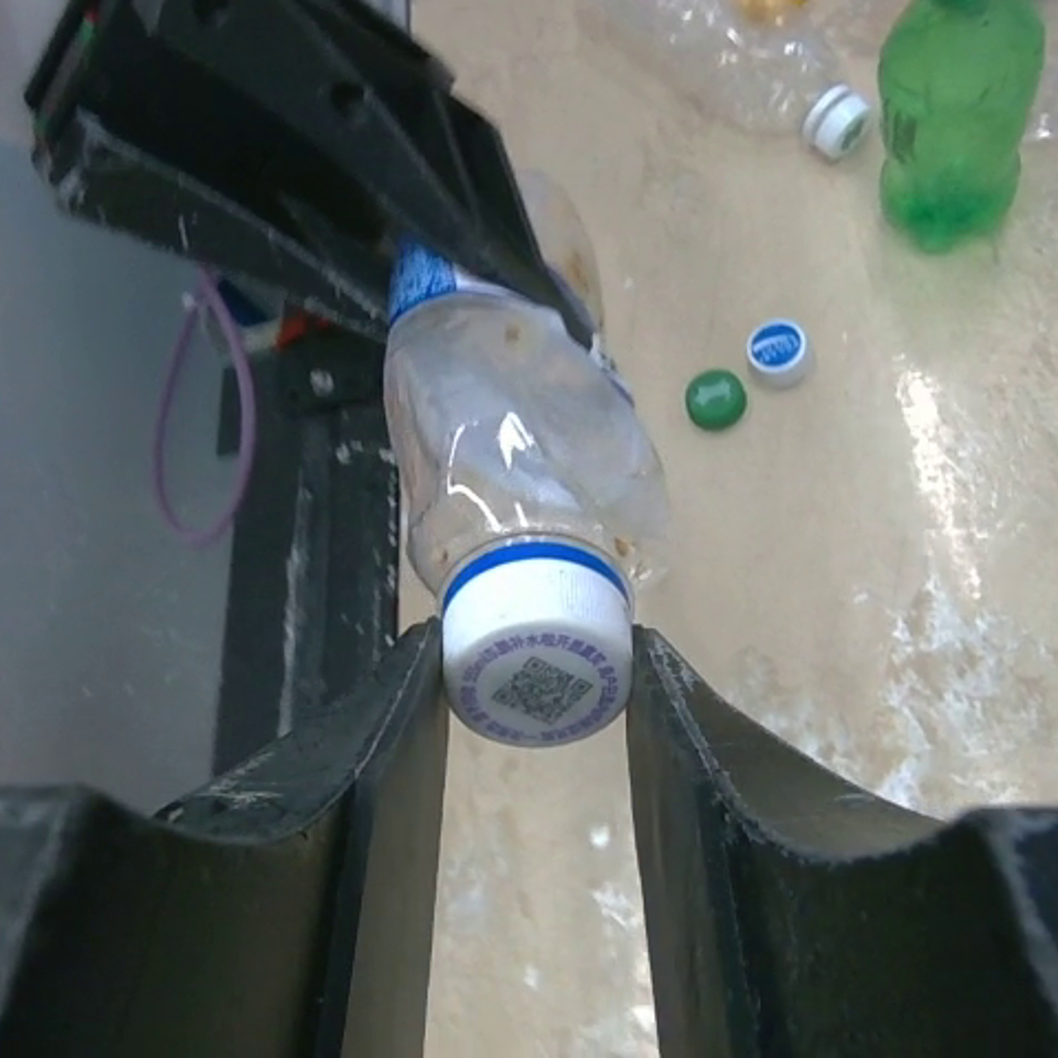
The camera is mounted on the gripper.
In reality, the white cap @ (538,611) is 0.028m wide.
The Euclidean distance from the white cap @ (538,611) to the green bottle @ (959,60) measures 0.317m.
Weighing the green bottle against the white cap @ (538,611) for camera distance, the nearer is the white cap.
